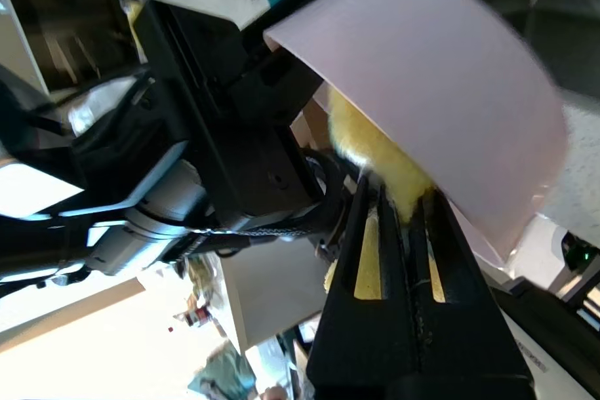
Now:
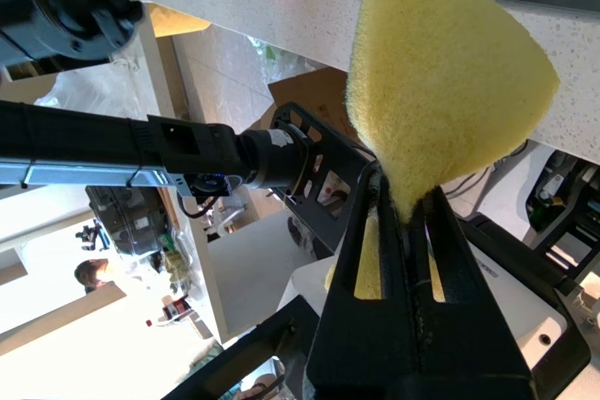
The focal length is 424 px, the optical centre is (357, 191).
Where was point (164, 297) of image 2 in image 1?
[187, 298]
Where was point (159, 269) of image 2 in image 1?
[182, 275]
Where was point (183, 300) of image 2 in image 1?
[205, 308]
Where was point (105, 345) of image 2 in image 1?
[125, 338]
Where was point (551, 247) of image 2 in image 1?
[587, 294]
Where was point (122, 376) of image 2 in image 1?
[141, 368]
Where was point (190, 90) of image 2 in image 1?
hidden
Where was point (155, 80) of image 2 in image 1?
hidden
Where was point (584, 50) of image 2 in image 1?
out of view
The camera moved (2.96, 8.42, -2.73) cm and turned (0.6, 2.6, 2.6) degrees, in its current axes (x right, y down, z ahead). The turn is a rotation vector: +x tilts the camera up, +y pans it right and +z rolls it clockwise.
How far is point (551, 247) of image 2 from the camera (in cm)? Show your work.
In image 1: (587, 294)
Lens distortion: small
With the camera's turn undone = (587, 294) rotated by (-0.6, -2.6, -2.6) degrees = (568, 286)
Parallax in y = 286 - 247 = 39 px
Pixels from centre = 286 - 191 = 95 px
Depth = (focal length × move down - pixels from centre × move ahead) / parallax = (424 × 8.42 - 95 × (-2.73)) / 39 = (3570.08 - (-259.35)) / 39 = 3829.43 / 39 = 98.2 cm
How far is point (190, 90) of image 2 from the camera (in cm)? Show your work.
In image 1: hidden, so can't triangulate
Estimated depth ≈ 347.2 cm
